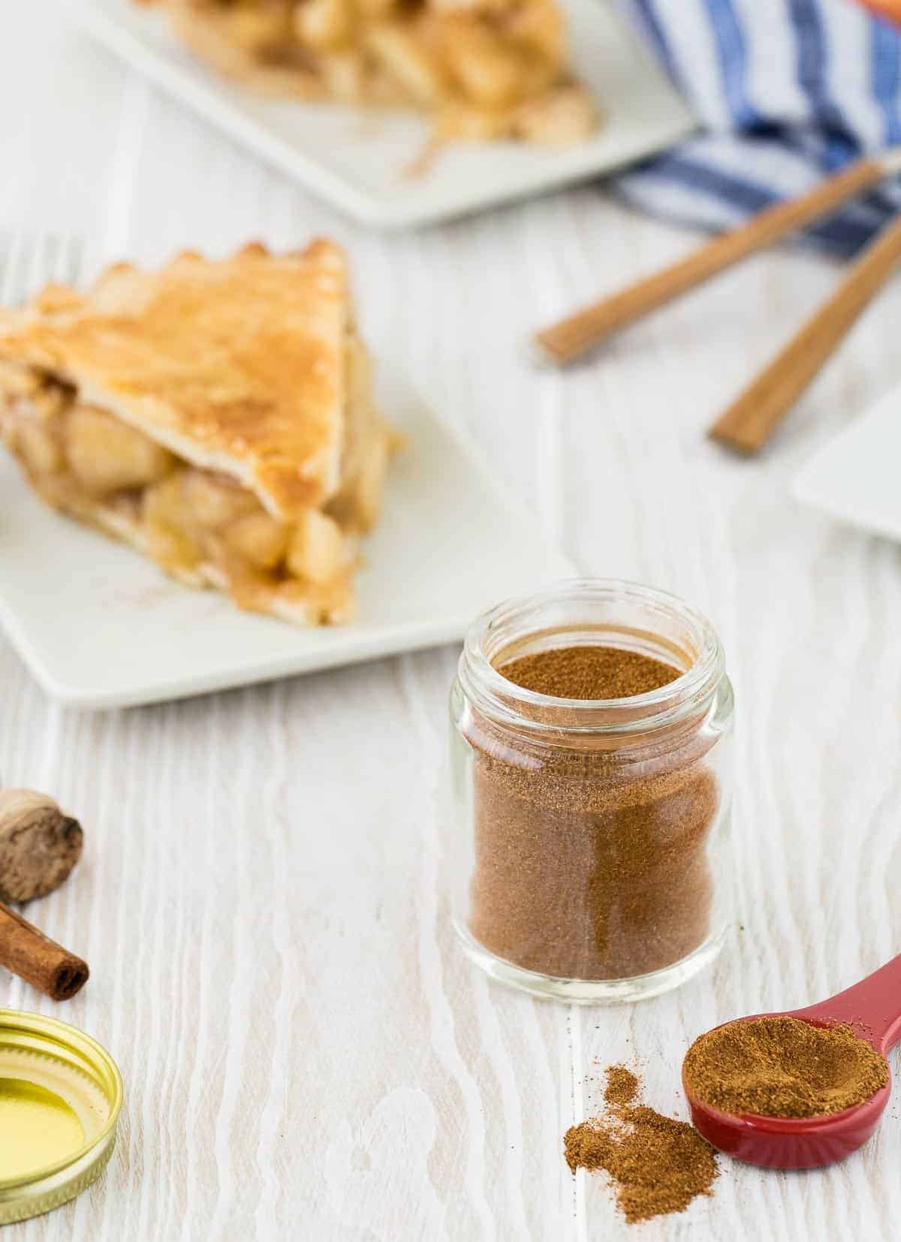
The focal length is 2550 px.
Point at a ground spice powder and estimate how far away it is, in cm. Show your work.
Pixel: (591, 831)
Endpoints: (583, 647), (596, 978)
Size in the image = √((596 − 583)² + (978 − 647)²) = 331 px
Real size ≈ 6.4 cm
Distance from the camera = focal length × real size ÷ size in the image = 2550 × 6.4 ÷ 331 = 49.3 cm
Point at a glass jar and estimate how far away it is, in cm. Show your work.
Pixel: (592, 799)
Endpoints: (589, 1000), (592, 579)
Size in the image = √((592 − 589)² + (1000 − 579)²) = 421 px
Real size ≈ 8.2 cm
Distance from the camera = focal length × real size ÷ size in the image = 2550 × 8.2 ÷ 421 = 49.7 cm
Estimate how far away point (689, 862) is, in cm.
49.9
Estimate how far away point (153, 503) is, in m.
0.657
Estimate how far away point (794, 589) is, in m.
0.647
